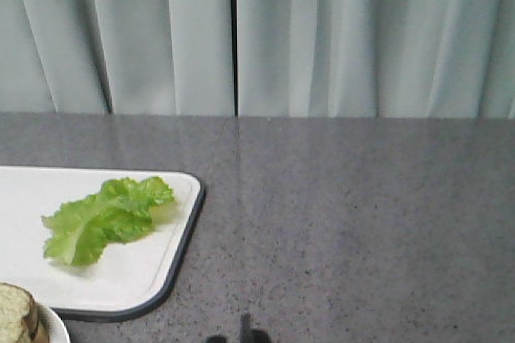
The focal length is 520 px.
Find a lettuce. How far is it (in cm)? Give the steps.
Location: (113, 215)
Opposite edges: (44, 251), (168, 186)
Apparent size = √((168 - 44)² + (251 - 186)²) = 140 px
Physical size ≈ 14.1 cm
Depth = focal length · physical size / apparent size = 520 · 14.1 / 140 = 52.4 cm
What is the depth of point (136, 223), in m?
0.51
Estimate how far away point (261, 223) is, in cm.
53.3
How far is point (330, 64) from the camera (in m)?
0.69
